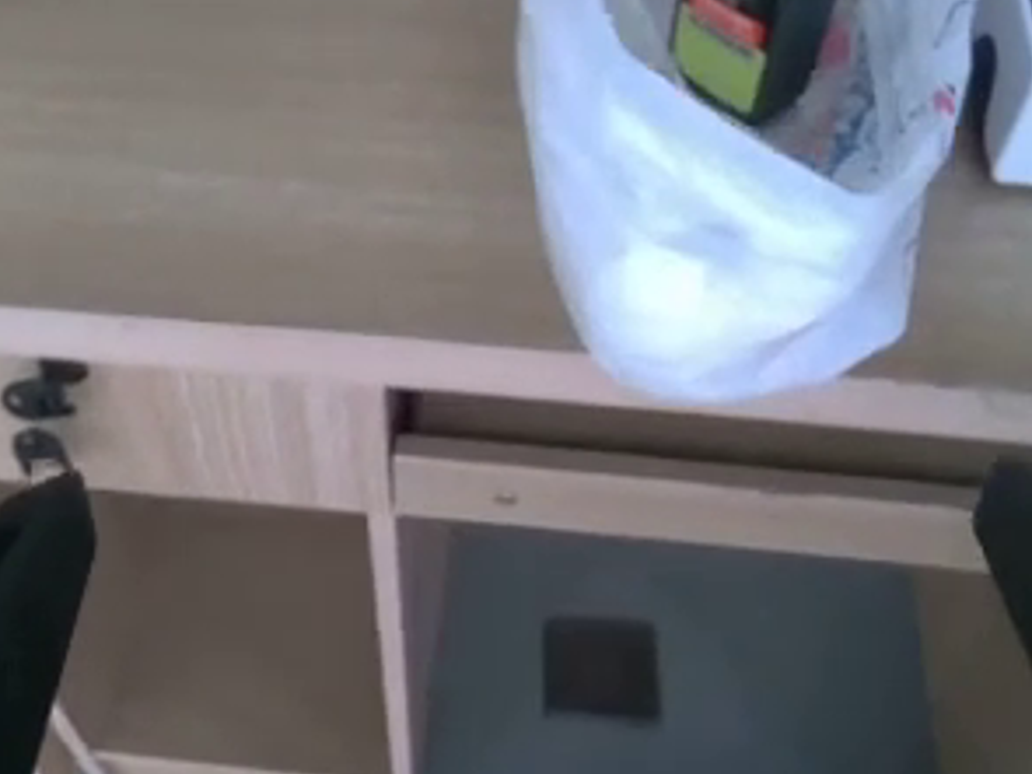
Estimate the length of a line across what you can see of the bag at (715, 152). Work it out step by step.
Physical size ≈ 13.0 cm
Edge pixels: (533, 152), (946, 152)
Size in pixels = 946 − 533 = 413 px
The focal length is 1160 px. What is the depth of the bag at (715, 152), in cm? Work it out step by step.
Depth = focal length × physical size ÷ size in pixels = 1160 × 13.0 ÷ 413 = 36.5 cm
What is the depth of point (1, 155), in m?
0.49
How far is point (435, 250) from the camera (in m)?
0.47
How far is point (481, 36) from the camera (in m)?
0.55
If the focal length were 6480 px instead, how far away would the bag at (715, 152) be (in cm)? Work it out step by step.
Depth = focal length × physical size ÷ size in pixels = 6480 × 13.0 ÷ 413 = 204.0 cm
